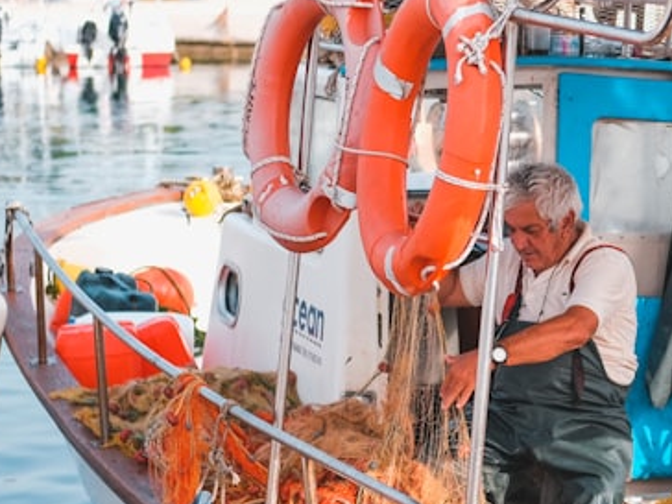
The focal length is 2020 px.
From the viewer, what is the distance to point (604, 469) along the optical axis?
702 centimetres

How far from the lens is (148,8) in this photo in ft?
180

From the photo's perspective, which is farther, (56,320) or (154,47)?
(154,47)

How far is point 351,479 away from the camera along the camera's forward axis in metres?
6.44

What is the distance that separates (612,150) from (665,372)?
91cm

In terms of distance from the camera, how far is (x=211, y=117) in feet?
139

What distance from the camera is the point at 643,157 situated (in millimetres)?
7885

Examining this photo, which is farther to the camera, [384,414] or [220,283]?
[220,283]

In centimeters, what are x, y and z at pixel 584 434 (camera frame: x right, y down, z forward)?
(87, 64, 705)

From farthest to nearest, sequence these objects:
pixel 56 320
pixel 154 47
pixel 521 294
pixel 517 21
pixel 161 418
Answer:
pixel 154 47 → pixel 56 320 → pixel 161 418 → pixel 521 294 → pixel 517 21

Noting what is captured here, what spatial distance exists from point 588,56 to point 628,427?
1526 millimetres

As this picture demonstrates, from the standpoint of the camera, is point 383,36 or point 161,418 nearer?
point 383,36

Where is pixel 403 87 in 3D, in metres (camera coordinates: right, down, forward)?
(0.22, -0.53, 6.56)

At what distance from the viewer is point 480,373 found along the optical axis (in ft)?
19.9

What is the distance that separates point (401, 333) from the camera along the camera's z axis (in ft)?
24.3

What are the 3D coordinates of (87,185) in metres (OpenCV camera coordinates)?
(-3.83, -1.03, 32.06)

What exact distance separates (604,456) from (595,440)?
0.07 m

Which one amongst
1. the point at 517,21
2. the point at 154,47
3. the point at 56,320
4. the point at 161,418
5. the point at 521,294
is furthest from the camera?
the point at 154,47

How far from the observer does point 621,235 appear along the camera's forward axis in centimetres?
789

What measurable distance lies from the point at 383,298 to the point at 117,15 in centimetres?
4591

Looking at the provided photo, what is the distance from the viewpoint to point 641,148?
25.8 ft

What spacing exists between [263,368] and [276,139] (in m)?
1.93

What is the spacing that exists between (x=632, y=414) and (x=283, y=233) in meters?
1.68
